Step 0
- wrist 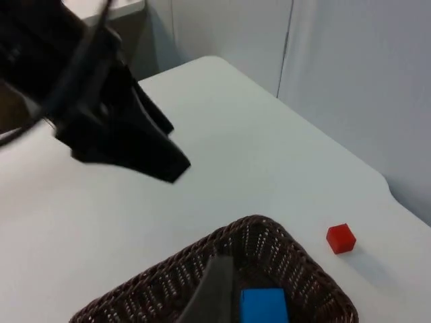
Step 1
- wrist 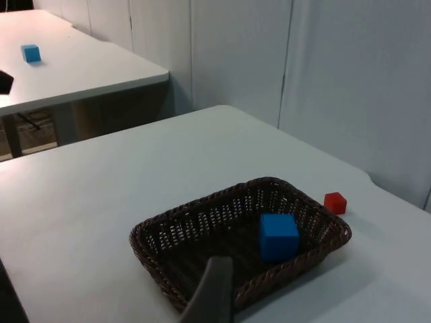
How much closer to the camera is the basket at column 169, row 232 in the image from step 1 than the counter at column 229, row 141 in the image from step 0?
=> 12.8 cm.
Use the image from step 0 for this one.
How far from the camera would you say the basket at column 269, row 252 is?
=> ~55.2 cm.
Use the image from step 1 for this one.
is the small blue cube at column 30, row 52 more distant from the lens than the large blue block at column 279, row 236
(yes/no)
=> Yes.
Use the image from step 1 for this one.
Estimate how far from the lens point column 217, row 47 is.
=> ~114.0 cm.
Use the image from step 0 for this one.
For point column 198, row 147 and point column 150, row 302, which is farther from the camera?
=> Point column 198, row 147.
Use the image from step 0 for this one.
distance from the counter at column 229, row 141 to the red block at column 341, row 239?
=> ~27.3 cm.
